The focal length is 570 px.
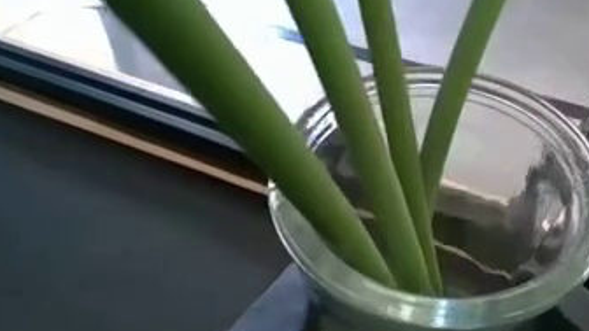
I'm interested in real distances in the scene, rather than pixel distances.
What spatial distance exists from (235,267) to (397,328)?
0.195 m

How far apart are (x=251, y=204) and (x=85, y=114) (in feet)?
0.430

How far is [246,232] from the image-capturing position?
0.917ft

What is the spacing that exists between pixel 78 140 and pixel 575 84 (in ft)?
5.837

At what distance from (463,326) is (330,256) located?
0.020 m

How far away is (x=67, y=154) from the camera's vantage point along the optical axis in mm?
343

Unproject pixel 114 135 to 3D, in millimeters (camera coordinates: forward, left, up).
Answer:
(346, 99, 16)

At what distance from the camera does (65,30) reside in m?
2.338

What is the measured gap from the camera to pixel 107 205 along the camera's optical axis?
307 millimetres

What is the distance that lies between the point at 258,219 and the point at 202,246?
0.095 ft

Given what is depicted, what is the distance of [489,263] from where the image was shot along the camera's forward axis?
0.327ft

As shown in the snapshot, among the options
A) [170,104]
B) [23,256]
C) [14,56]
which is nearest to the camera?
[23,256]

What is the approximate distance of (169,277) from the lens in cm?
26.5

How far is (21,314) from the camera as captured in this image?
262 millimetres

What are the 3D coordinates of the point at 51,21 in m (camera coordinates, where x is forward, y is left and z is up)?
(2.396, 0.904, 0.543)

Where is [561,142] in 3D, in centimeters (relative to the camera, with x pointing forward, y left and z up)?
(8.6, -4.3, 0.4)

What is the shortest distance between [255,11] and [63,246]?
218.5 centimetres

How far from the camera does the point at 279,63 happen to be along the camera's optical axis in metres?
2.072

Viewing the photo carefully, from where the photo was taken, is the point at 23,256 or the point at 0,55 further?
the point at 0,55

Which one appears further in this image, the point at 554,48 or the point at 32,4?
the point at 32,4

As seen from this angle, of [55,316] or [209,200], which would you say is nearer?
[55,316]

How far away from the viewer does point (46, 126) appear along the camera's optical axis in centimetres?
36.6

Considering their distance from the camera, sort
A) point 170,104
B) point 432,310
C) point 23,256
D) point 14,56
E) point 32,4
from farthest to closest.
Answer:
point 32,4 > point 14,56 > point 170,104 > point 23,256 > point 432,310
